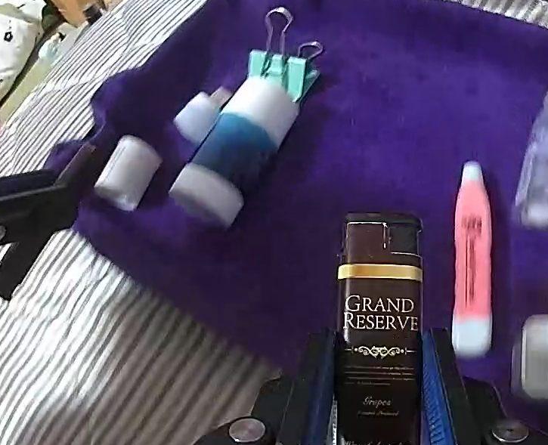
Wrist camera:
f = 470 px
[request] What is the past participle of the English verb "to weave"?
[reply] The past participle of "to weave" is usually "woven".
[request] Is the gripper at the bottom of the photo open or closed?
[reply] Partly open, with an object between its jaws.
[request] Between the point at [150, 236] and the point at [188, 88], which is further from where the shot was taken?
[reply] the point at [188, 88]
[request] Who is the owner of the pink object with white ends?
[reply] The photo does not show who owns it, so I cannot tell.
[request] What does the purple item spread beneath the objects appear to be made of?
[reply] It appears to be made of soft fabric.
